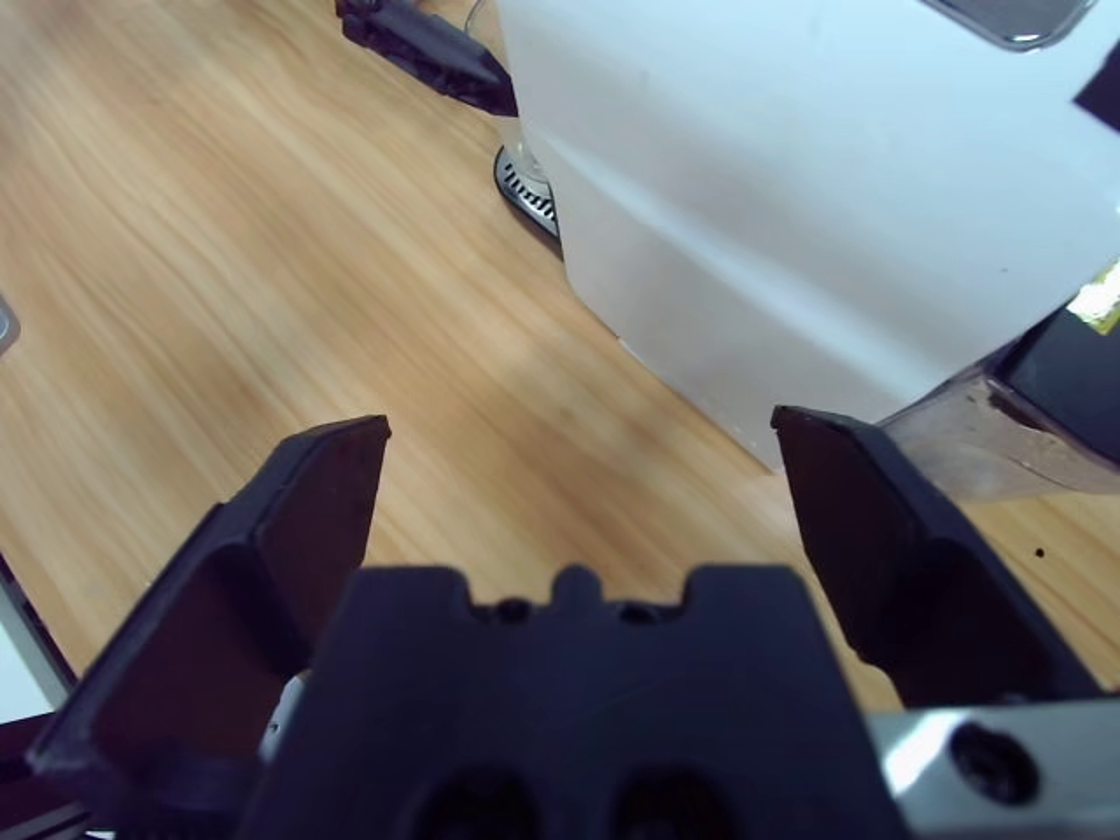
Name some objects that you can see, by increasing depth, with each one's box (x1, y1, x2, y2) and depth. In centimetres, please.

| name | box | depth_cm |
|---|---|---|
| black plastic part | [774, 408, 1102, 707] | 7.7 |
| black plastic part | [994, 310, 1120, 469] | 13.7 |
| clear plastic container | [882, 366, 1120, 500] | 15.9 |
| black plastic part | [336, 0, 518, 117] | 24.4 |

